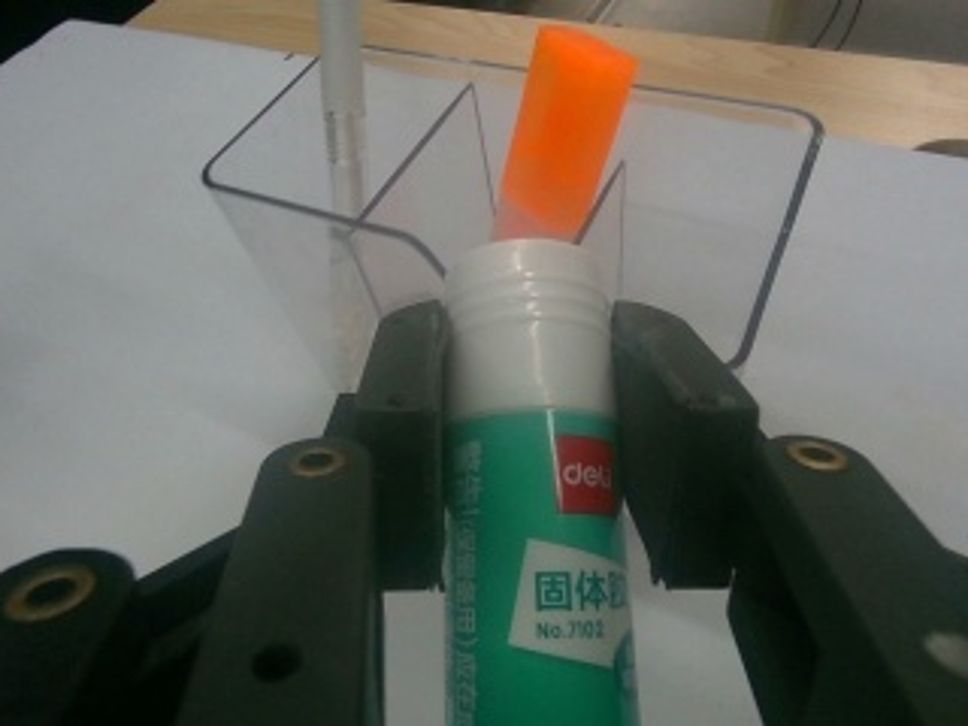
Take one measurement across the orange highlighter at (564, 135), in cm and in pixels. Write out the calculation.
Real size ~ 2.2 cm
Edges: (517, 124), (611, 147)
Size in the image = sqrt((611 - 517)**2 + (147 - 124)**2) = 97 px
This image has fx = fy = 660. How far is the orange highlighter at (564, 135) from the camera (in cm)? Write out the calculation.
Distance from the camera = focal length * real size / size in the image = 660 * 2.2 / 97 = 15.0 cm
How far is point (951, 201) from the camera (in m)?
0.25
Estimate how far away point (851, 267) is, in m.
0.24
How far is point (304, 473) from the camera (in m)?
0.07
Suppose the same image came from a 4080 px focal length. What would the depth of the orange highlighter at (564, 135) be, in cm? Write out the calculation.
Distance from the camera = focal length * real size / size in the image = 4080 * 2.2 / 97 = 92.5 cm
